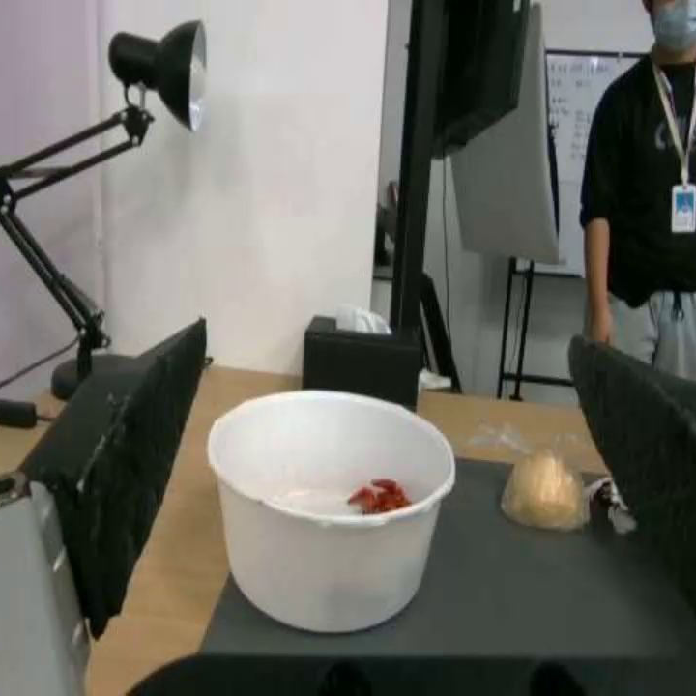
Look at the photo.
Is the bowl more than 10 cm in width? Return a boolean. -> true
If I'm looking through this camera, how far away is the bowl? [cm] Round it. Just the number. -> 37
